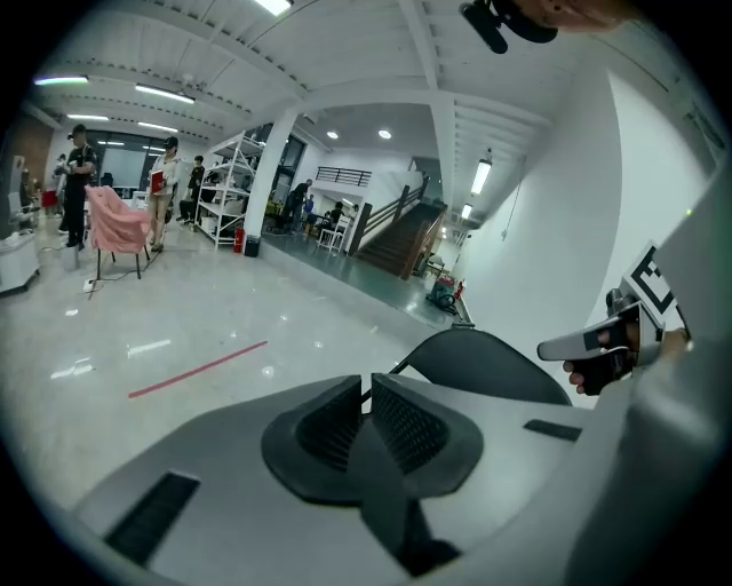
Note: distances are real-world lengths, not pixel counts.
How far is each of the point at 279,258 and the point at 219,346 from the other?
1.84 m

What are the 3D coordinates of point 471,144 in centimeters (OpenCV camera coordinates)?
(163.1, -228.8, 200.7)

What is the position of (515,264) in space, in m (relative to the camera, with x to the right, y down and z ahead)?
(1.392, -0.234, 1.344)

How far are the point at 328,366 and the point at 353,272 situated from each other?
170.5 cm

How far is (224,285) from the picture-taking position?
1537 millimetres

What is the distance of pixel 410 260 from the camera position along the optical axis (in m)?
3.45

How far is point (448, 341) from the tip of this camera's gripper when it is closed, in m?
0.39

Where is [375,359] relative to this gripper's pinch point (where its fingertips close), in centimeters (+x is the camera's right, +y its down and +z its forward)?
(5.4, 53.0, 126.1)

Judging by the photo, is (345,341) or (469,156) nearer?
(345,341)

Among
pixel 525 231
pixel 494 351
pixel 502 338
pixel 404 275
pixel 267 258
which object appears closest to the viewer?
pixel 494 351

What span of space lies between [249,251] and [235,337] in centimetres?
214.3

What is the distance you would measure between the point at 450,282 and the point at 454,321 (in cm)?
65.1

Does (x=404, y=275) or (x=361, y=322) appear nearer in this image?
(x=361, y=322)

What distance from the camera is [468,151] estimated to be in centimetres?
221.2

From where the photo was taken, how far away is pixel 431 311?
2147 millimetres

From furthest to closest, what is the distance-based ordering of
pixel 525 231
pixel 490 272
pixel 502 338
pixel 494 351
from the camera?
pixel 490 272
pixel 525 231
pixel 502 338
pixel 494 351

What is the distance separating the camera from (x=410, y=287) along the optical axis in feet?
9.93

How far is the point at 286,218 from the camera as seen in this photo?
13.127 ft

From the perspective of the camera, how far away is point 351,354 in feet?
4.39

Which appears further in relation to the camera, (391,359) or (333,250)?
(333,250)

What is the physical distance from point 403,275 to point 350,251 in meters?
1.36

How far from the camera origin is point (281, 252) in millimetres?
2438

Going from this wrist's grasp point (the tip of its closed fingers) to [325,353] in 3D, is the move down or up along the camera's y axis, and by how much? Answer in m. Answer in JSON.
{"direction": "down", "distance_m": 0.429}

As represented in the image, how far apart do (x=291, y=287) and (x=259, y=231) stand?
5.083ft

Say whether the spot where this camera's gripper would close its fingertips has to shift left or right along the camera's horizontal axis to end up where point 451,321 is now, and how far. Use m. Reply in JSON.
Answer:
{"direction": "right", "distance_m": 1.054}

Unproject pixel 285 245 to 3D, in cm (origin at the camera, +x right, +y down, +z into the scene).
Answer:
(-148.3, -79.1, 287.6)

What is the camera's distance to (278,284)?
2.03 meters
